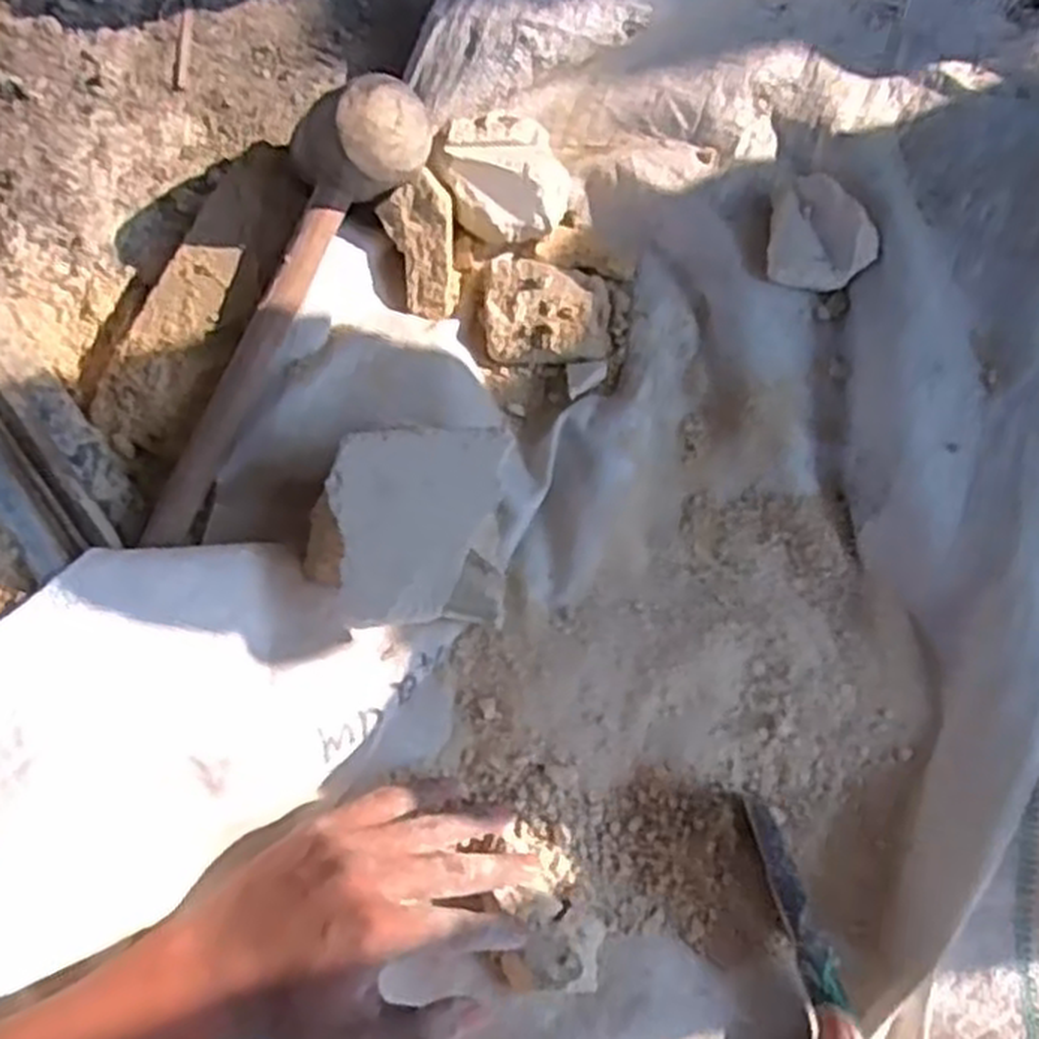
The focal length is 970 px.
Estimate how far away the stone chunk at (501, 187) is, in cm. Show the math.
Edges: (438, 179), (572, 179)
Physical size: about 8.0 cm
Size in pixels = 572 - 438 = 134 px
Distance = focal length * physical size / size in pixels = 970 * 8.0 / 134 = 57.9 cm
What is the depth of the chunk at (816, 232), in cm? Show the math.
Edges: (822, 172), (822, 292)
Physical size: about 7.1 cm
Size in pixels = 292 - 172 = 120 px
Distance = focal length * physical size / size in pixels = 970 * 7.1 / 120 = 57.4 cm
